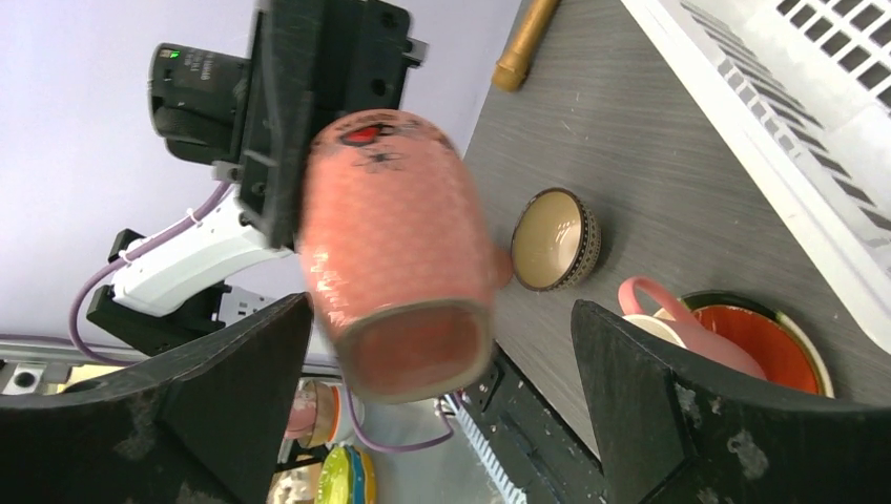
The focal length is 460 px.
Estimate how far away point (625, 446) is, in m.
0.10
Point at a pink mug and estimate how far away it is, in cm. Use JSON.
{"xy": [682, 331], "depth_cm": 27.7}
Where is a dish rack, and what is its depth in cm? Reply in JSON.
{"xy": [781, 62], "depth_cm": 34.9}
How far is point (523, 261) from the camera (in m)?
0.51
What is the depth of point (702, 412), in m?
0.07
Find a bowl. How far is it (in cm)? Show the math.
Position in the image: (555, 242)
Edges: (555, 188), (555, 289)
Apparent span = 289 − 188 = 101 px
True span ≈ 10.9 cm
Distance = focal length × true span / apparent span = 460 × 10.9 / 101 = 49.6 cm
